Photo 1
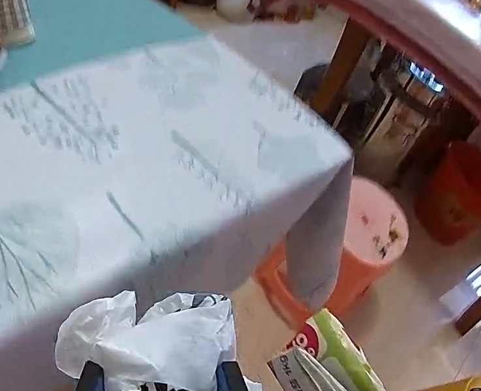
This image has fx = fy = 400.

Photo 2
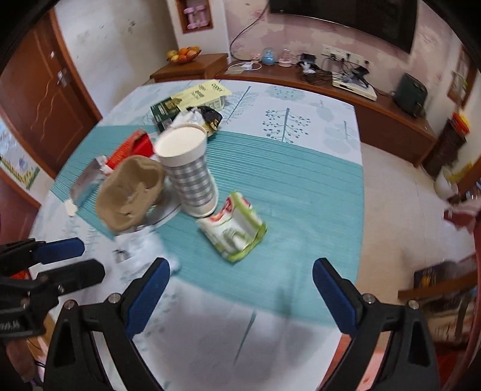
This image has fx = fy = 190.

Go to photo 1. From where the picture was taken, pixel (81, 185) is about 26.6cm away.
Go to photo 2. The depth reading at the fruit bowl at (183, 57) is 93.5cm.
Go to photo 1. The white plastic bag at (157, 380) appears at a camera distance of 10.4cm.
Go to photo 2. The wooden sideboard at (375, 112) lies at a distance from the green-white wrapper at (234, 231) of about 129.2cm.
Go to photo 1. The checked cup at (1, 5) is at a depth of 32.5cm.
